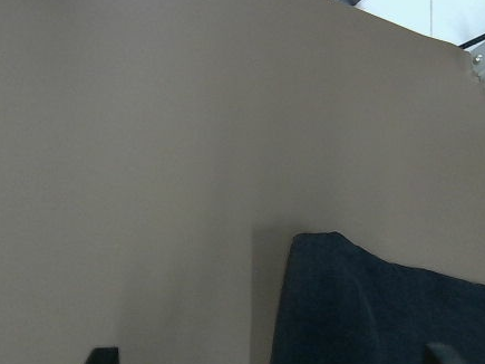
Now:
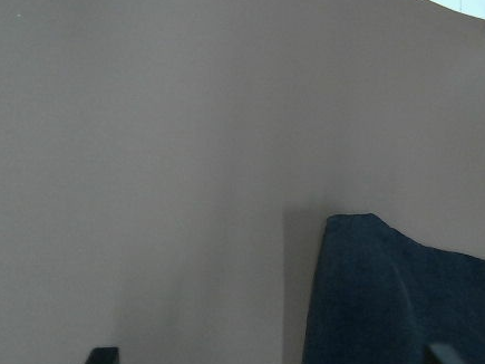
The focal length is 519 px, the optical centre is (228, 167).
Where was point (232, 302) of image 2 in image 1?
[200, 318]
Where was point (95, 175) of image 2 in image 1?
[67, 196]
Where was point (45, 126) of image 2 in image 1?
[19, 149]
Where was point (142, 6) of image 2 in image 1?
[116, 31]
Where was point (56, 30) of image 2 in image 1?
[31, 55]
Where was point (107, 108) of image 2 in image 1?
[81, 131]
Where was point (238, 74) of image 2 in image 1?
[209, 97]
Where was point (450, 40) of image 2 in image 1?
[416, 63]
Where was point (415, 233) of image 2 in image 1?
[379, 250]
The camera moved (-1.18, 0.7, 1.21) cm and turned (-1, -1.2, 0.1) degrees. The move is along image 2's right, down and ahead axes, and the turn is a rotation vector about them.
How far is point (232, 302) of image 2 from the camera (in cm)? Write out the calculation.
In image 1: (200, 318)
Lens distortion: small
With the camera's turn undone = (200, 318) rotated by (1, 1.2, -0.1) degrees = (211, 308)
Parallax in x = 211 − 232 = -21 px
Pixels from centre = 211 − 228 = -17 px
Depth = (focal length × move right − pixels from centre × move ahead) ÷ parallax = (519 × (-1.18) − (-17) × 1.21) ÷ (-21) = (-612.42 − (-20.57)) ÷ (-21) = -591.85 ÷ (-21) = 28.2 cm
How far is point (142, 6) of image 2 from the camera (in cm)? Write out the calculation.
In image 1: (116, 31)
Lens distortion: small
With the camera's turn undone = (116, 31) rotated by (1, 1.2, -0.1) degrees = (127, 22)
Parallax in y = 22 − 6 = 16 px
Pixels from centre = 22 − 167 = -145 px
Depth = (focal length × move down − pixels from centre × move ahead) ÷ parallax = (519 × 0.7 − (-145) × 1.21) ÷ 16 = (363.3 − (-175.45)) ÷ 16 = 538.75 ÷ 16 = 33.7 cm
